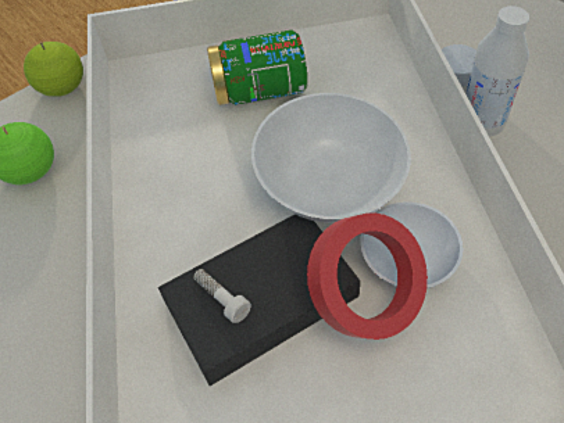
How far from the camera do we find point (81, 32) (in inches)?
86.21

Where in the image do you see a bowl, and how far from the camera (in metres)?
(331,157), 0.642 metres

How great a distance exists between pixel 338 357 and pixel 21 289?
0.325 metres

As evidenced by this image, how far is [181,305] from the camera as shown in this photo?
552mm

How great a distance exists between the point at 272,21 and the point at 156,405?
1.677 ft

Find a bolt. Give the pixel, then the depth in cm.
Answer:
(224, 297), 53.6 cm

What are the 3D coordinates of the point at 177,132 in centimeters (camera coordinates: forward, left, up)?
(72.1, 12.6, 9.6)

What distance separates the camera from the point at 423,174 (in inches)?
26.07

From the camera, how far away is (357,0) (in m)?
0.797

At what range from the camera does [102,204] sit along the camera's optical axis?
0.617m

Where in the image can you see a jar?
(259, 68)

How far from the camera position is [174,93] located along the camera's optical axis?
759 millimetres

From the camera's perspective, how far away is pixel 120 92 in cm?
76.6

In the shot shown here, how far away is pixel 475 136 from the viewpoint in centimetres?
61.4

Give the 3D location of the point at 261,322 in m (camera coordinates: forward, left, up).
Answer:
(0.538, 0.018, -0.098)
